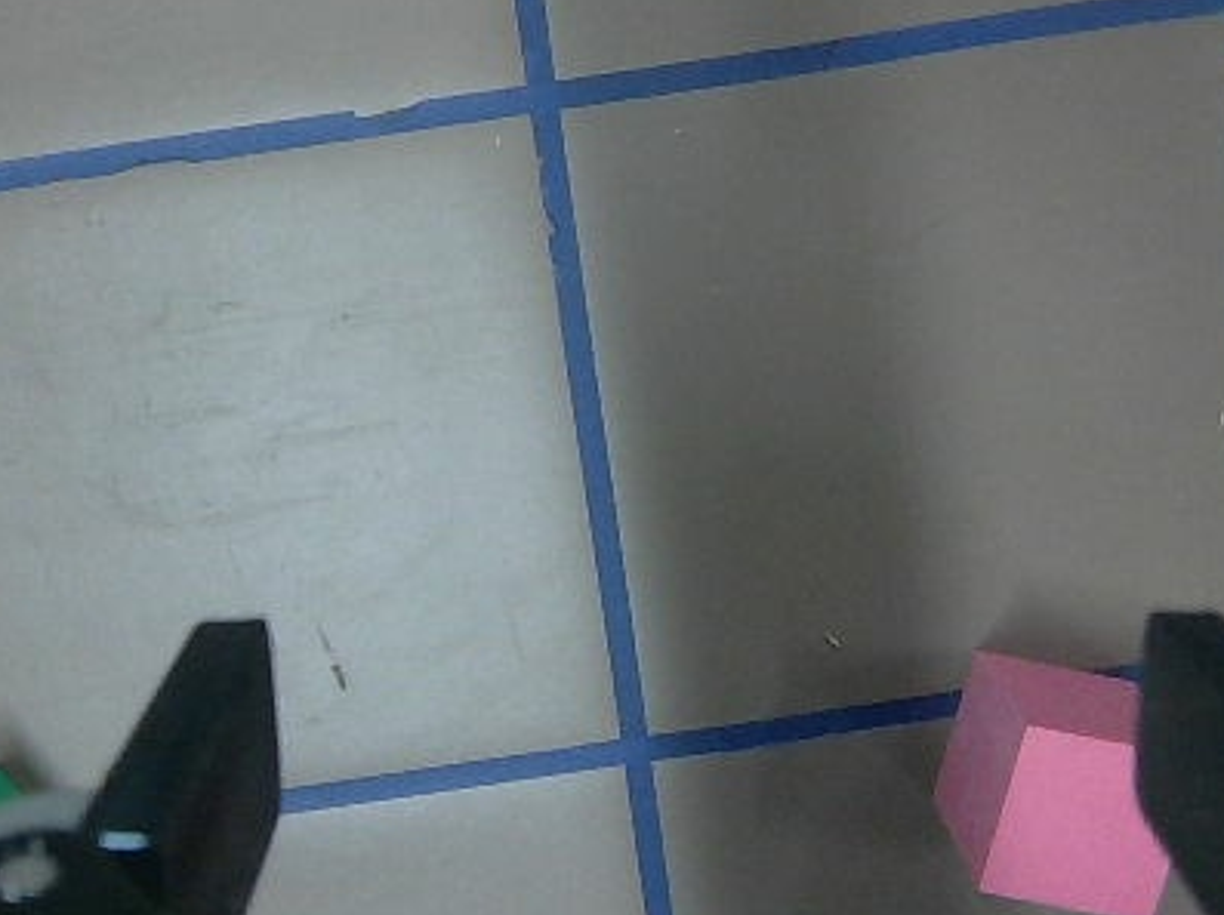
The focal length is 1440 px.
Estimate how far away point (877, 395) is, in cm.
50.1
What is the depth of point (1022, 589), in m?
0.51
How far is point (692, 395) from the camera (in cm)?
49.9
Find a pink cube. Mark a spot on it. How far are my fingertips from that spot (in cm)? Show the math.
Where the fingertips would meet: pixel (705, 647), depth ≈ 15.9 cm
Pink cube: pixel (1055, 796), depth ≈ 46.5 cm
Forward = object depth - fingertip depth = 46.5 - 15.9 = 30.6 cm
Right of the fingertips ≈ 13.5 cm
Down from the fingertips ≈ 12.3 cm
Distance = √(forward² + right² + down²) = √(30.6² + 13.5² + 12.3²) = 35.6 cm
